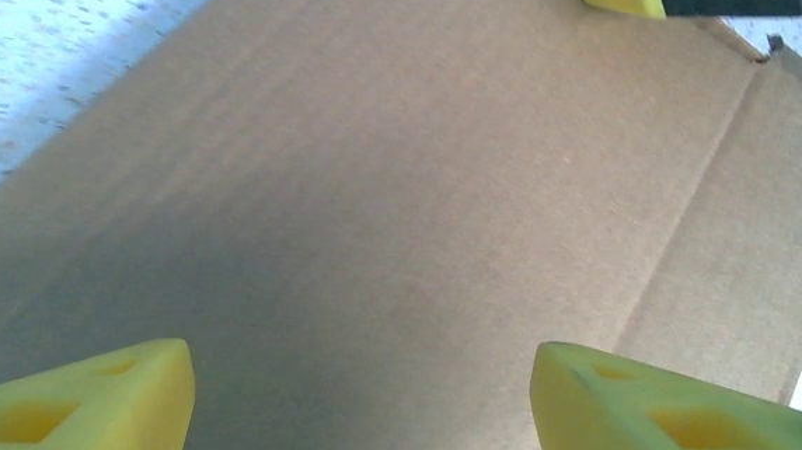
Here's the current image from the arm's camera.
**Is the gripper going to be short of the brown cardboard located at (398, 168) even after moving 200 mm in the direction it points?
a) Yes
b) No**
b)

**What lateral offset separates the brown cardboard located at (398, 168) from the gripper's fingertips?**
right: 1.0 cm

